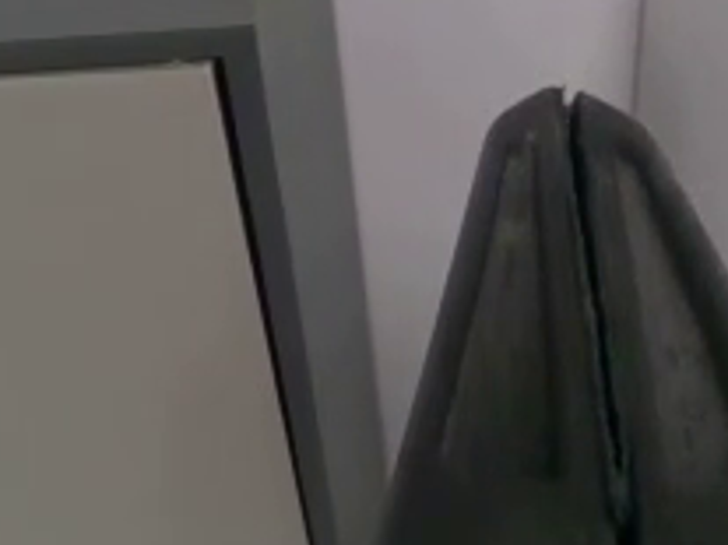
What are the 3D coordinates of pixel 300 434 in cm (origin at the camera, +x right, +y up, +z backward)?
(-2.3, -6.3, -46.6)

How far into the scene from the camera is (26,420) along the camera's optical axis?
460mm

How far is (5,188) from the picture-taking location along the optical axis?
14.92 inches

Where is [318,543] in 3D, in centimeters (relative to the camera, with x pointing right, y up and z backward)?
(-1.8, -11.8, -52.4)

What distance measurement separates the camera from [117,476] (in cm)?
48.7

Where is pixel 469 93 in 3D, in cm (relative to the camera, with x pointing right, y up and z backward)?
(6.6, 11.0, -69.7)

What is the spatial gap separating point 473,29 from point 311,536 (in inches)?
12.08

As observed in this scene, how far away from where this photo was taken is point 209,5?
35.0 cm

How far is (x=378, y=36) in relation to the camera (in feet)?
2.193

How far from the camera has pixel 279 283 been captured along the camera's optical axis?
40.9 centimetres

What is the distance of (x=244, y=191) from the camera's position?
1.258ft

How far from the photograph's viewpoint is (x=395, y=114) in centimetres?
71.0

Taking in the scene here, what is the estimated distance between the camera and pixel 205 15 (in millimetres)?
347
